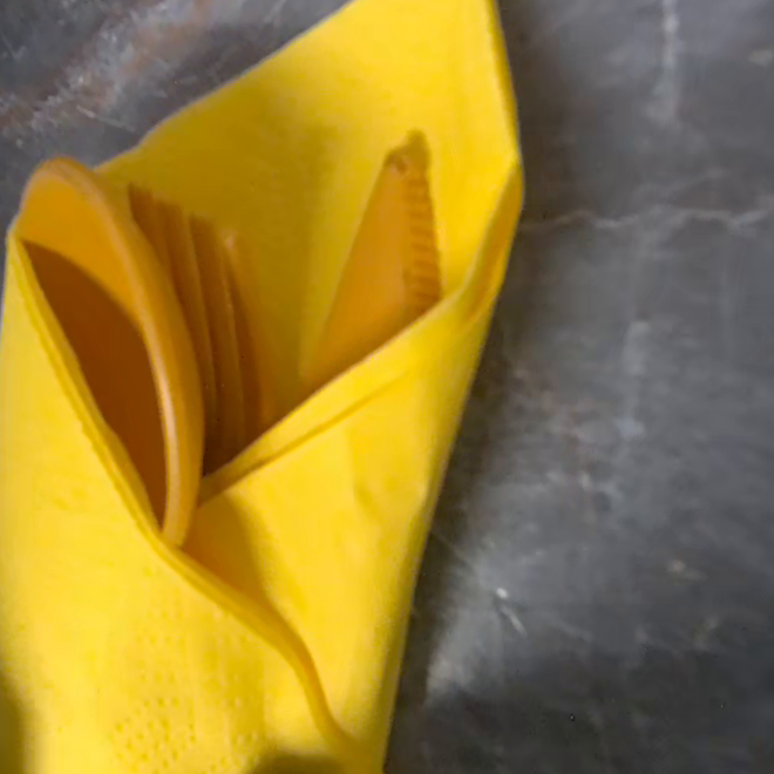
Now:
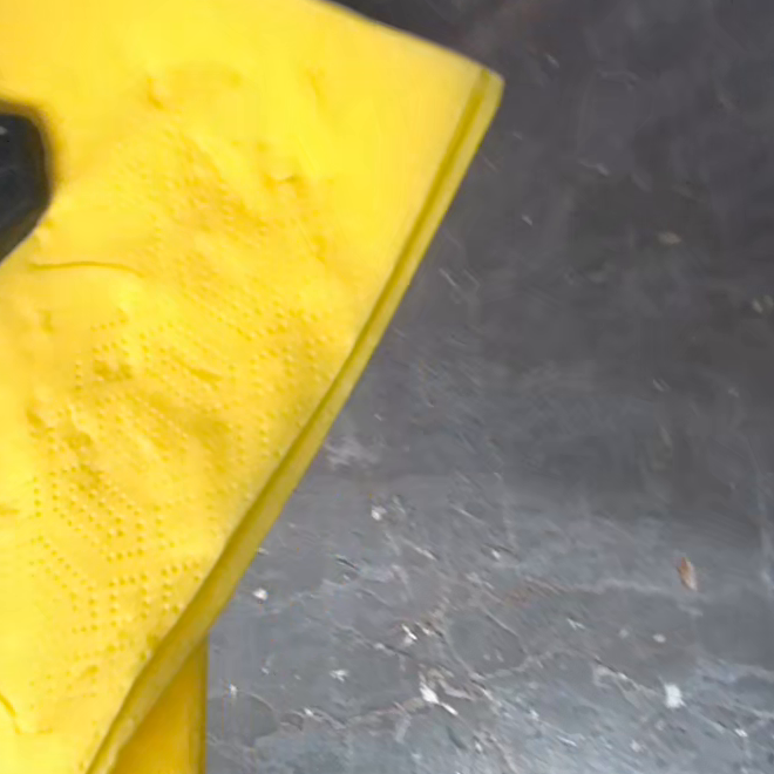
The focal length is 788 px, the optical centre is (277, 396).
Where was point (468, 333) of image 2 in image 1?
hidden
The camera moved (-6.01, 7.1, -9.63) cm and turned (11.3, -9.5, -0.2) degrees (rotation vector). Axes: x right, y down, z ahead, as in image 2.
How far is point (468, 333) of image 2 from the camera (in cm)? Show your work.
Match in image 1: hidden, so can't triangulate
Depth ≈ 21.3 cm
